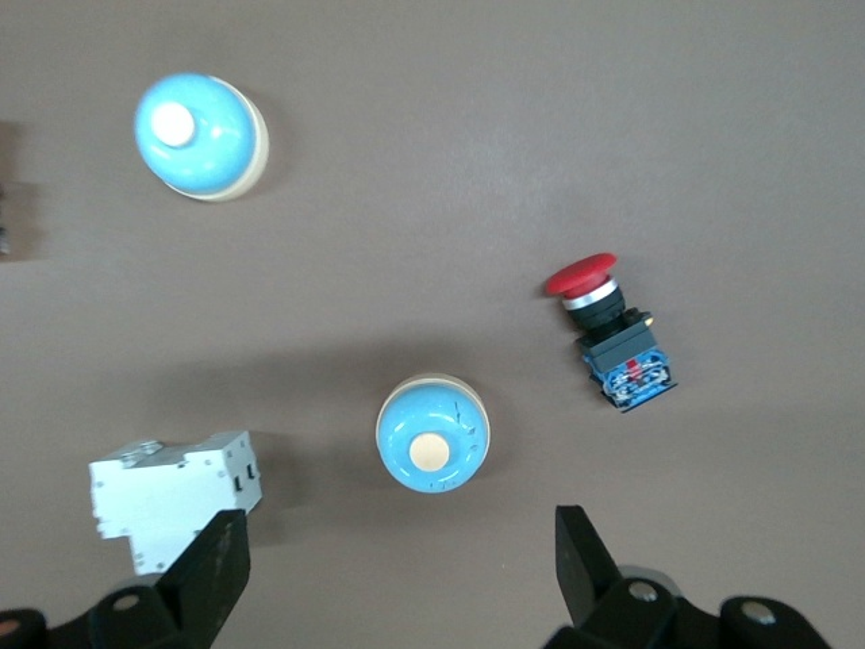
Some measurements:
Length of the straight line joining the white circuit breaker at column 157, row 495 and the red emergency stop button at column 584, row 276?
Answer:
9.8 inches
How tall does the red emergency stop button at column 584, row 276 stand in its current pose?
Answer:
1.4 inches
